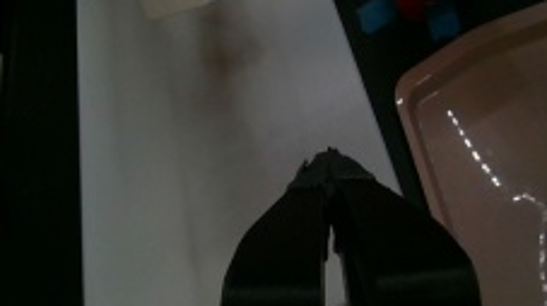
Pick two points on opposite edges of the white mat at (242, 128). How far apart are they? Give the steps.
Real span ~ 26.7 cm
Opposite edges: (79, 187), (363, 86)
Apparent span = sqrt((363 - 79)**2 + (187 - 86)**2) = 301 px
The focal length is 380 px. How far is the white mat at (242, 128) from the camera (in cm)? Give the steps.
Depth = focal length * real span / apparent span = 380 * 26.7 / 301 = 33.7 cm
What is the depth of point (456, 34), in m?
0.29
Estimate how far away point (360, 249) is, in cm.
9.1
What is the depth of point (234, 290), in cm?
7.3
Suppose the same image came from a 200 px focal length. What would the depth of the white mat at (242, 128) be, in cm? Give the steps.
Depth = focal length * real span / apparent span = 200 * 26.7 / 301 = 17.7 cm
